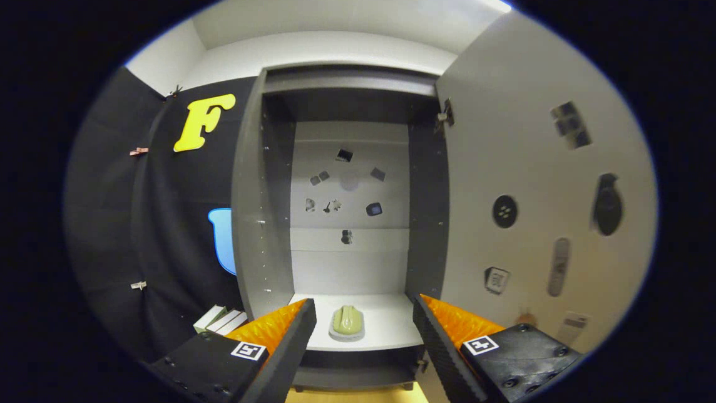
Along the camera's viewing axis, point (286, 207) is 54.9 cm out.
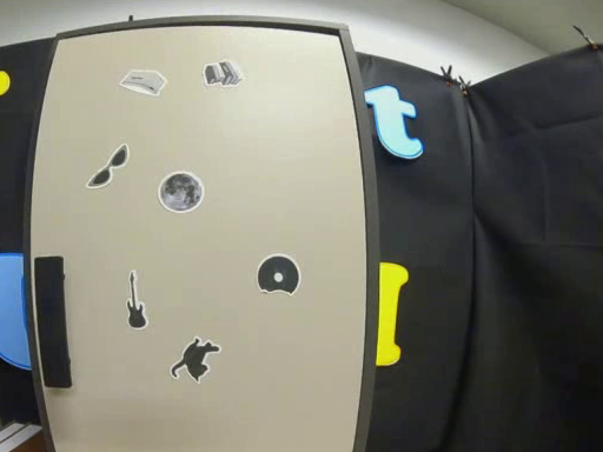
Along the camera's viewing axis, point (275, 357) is 28.7 cm out.
